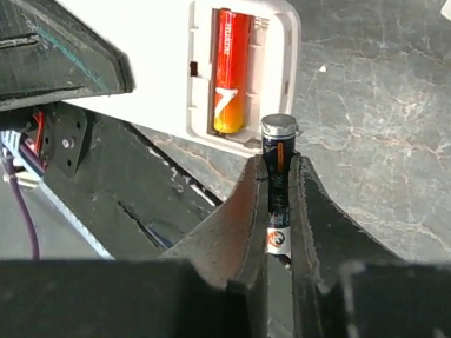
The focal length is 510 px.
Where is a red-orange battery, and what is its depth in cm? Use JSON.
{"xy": [234, 24], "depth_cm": 16.2}
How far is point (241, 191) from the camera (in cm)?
11.2
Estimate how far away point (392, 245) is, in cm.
29.2
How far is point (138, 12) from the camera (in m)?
0.171
